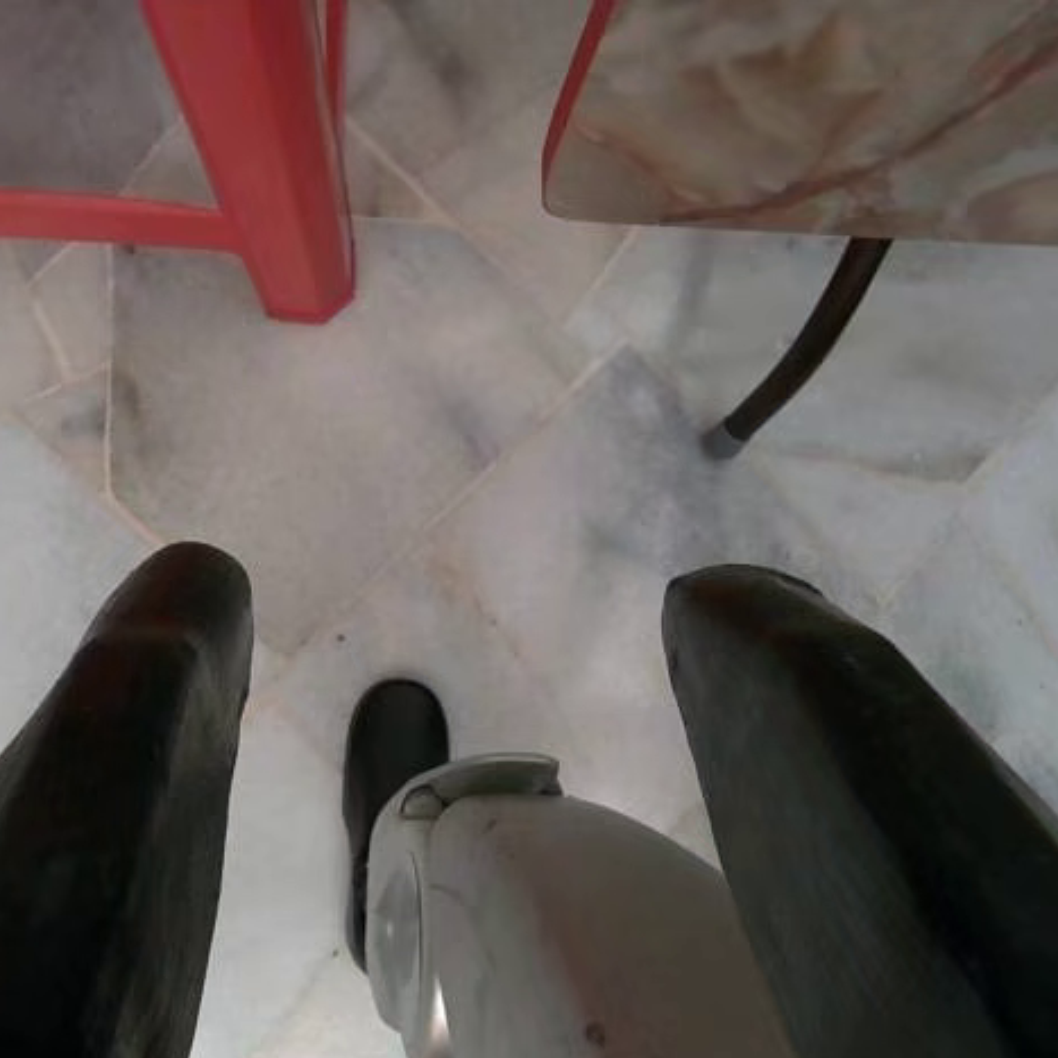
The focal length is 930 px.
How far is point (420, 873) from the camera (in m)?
0.29
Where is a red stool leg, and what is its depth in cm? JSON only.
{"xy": [243, 57], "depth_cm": 37.1}
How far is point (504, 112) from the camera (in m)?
0.67
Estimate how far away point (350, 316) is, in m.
0.65
